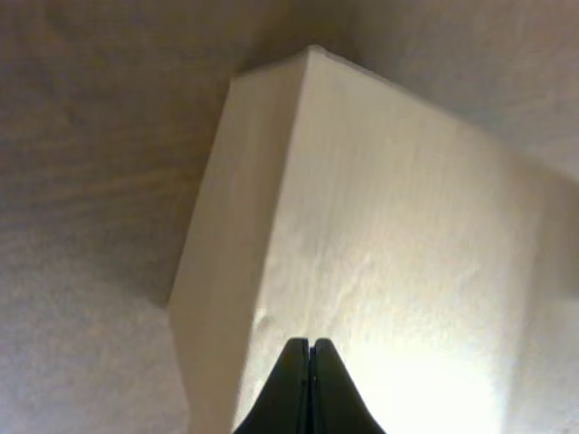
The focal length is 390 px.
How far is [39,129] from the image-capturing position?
0.18 m

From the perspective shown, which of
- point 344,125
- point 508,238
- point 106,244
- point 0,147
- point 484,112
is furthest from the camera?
point 484,112

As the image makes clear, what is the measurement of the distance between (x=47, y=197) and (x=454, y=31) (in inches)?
10.26

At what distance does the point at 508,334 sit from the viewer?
160mm

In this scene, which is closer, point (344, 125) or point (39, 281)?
point (344, 125)

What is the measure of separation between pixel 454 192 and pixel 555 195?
0.06 meters

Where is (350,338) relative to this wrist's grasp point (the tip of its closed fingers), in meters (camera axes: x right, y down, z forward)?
(0.014, 0.006, 0.033)

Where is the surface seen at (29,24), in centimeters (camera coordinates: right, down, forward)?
(-11.2, -8.3, 17.6)

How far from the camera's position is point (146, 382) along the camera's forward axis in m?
0.23

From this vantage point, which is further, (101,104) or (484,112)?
(484,112)

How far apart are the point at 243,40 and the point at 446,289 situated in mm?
160

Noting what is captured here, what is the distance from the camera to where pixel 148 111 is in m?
0.20

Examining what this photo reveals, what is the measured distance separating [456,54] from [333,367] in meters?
0.26

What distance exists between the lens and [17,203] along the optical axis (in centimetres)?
18.8

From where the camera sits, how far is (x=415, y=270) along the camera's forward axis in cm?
13.9

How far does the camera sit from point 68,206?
0.644ft

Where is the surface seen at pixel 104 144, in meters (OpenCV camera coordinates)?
(-0.089, -0.035, 0.196)

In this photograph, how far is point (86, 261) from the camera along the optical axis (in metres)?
0.20

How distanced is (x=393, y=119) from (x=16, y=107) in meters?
0.16

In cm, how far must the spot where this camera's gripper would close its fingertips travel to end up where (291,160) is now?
5.7

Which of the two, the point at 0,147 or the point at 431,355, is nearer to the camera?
the point at 431,355

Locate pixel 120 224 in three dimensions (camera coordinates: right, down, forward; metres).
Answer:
(-0.086, 0.004, 0.207)

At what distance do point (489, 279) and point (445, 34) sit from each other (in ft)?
0.59

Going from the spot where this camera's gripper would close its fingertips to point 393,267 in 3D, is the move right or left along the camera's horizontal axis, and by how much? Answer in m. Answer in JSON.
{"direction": "right", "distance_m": 0.031}

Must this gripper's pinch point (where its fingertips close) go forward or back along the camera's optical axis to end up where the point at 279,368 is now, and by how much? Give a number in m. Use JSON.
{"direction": "back", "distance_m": 0.019}

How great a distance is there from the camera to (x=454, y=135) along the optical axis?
14.5cm

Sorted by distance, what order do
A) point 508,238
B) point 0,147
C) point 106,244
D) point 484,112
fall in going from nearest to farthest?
point 508,238 < point 0,147 < point 106,244 < point 484,112
